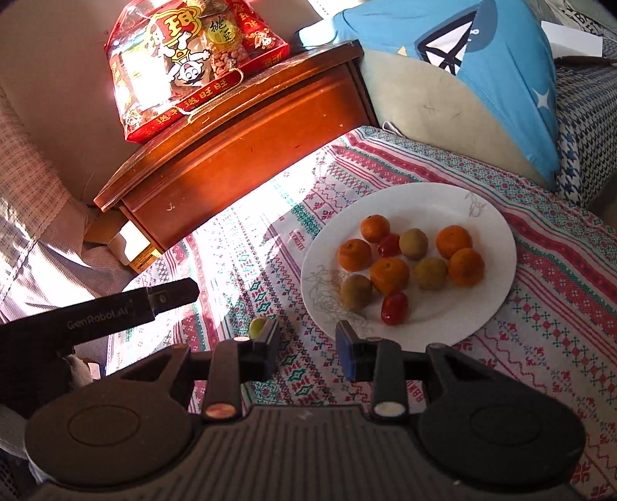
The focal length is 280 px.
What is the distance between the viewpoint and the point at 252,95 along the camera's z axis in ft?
1.17

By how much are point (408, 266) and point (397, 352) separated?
154mm

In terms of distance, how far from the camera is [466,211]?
0.25m

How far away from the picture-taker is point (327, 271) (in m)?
0.28

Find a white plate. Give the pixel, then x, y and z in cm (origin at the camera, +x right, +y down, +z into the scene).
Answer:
(494, 278), at (14.8, 1.5, 18.9)

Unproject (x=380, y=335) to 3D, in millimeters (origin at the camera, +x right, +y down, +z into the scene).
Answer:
(57, 57, 206)

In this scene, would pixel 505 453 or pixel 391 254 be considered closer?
pixel 505 453

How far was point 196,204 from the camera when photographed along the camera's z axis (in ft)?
1.43

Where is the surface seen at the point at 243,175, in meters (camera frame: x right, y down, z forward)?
(-0.098, -0.134, 0.439)

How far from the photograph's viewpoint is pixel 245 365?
0.09 meters

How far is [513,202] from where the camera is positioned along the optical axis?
0.23 m

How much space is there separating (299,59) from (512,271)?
0.42 m

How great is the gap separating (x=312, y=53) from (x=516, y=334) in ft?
1.60

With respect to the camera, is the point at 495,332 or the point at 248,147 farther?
the point at 248,147

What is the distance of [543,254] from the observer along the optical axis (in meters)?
0.18

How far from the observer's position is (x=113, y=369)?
32.6 cm

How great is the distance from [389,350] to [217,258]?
0.34 meters

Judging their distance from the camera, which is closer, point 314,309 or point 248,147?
point 314,309
